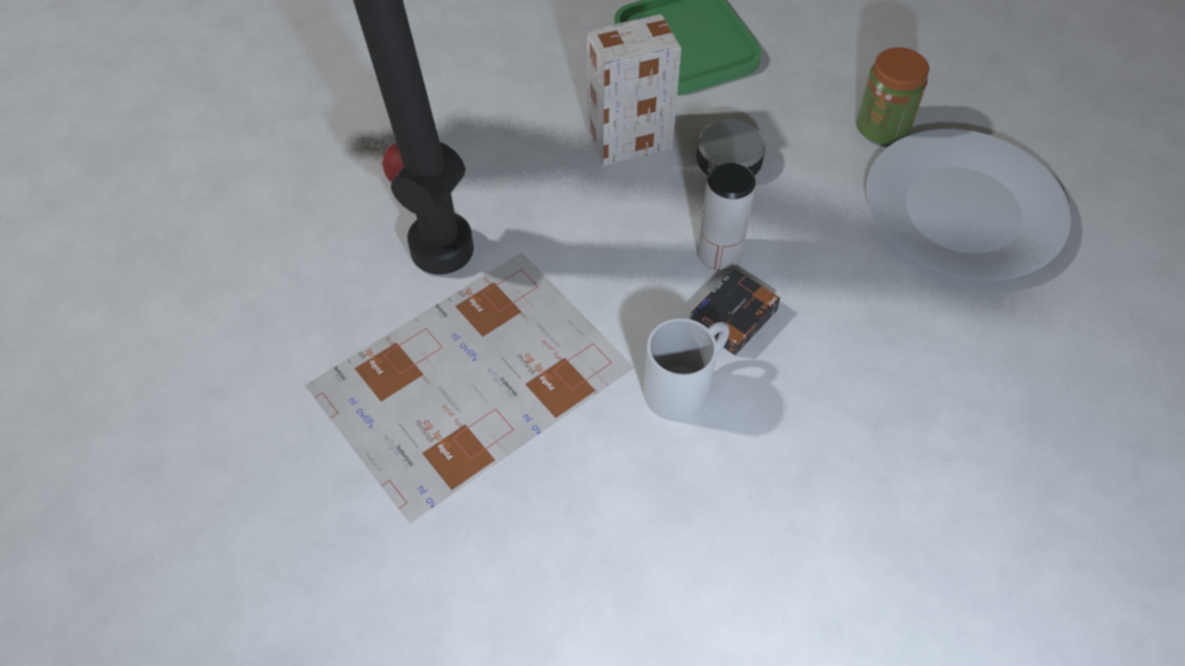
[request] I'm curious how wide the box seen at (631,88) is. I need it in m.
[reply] 0.11 metres.
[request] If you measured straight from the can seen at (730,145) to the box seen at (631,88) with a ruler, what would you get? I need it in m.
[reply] 0.15 metres.
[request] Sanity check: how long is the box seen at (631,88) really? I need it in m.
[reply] 0.17 metres.
